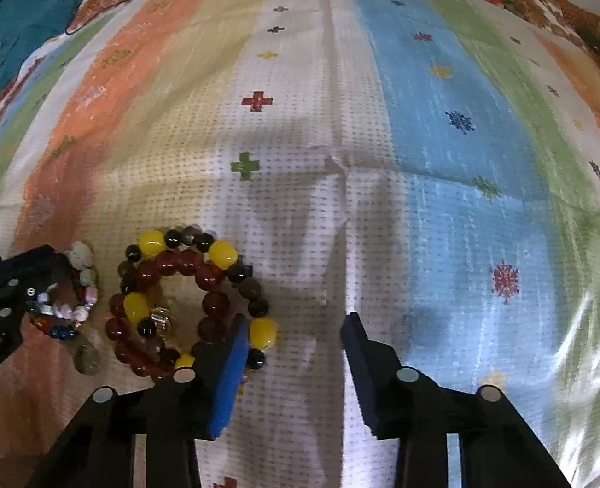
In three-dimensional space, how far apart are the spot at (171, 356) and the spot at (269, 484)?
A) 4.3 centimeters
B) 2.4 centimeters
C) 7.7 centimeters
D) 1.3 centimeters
C)
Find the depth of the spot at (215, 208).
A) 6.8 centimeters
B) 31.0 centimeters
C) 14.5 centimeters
C)
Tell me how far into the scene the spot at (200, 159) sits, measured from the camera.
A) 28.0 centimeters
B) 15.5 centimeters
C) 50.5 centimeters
B)
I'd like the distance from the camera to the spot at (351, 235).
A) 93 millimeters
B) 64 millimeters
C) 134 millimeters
C)
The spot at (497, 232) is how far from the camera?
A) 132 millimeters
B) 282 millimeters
A)
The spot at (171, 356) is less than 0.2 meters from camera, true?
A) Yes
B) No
A)
